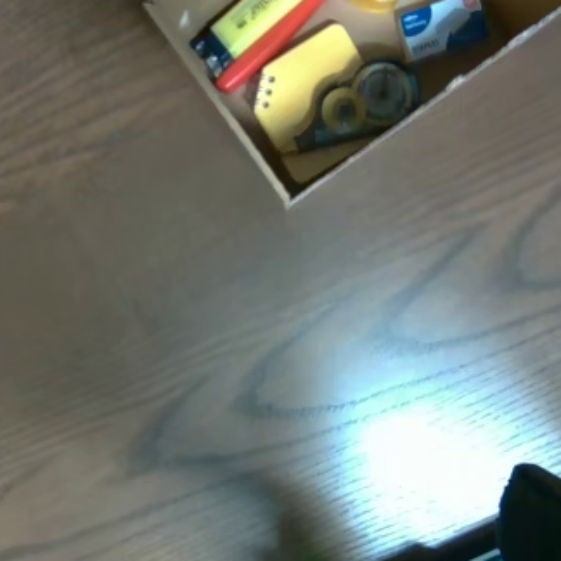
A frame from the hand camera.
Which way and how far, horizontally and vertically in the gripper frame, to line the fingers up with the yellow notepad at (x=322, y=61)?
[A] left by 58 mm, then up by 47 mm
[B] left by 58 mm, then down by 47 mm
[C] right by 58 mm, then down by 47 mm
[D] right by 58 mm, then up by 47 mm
D
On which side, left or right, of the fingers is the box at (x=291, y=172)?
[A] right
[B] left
A
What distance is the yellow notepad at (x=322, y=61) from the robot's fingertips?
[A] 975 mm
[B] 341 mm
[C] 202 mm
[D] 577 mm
B
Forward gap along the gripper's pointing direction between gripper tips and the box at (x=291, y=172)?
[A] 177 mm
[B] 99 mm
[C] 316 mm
C
